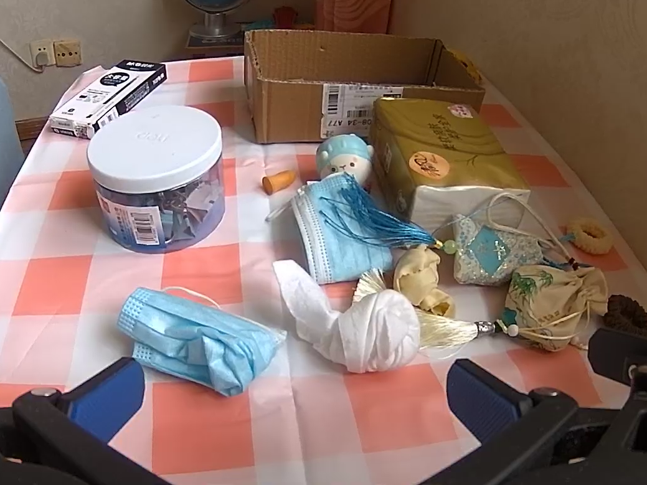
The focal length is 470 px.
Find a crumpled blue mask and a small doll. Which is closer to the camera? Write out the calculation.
Crumpled blue mask: pixel (202, 339), depth ≈ 23.6 cm
Small doll: pixel (345, 159), depth ≈ 35.6 cm
Comparison: 23.6 < 35.6
Closer to the camera: crumpled blue mask
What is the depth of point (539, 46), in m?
0.475
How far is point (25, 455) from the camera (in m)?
0.082
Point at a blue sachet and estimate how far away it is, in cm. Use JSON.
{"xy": [489, 252], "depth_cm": 31.2}
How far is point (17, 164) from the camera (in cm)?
86.9
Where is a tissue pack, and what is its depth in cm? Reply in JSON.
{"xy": [445, 165], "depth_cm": 31.9}
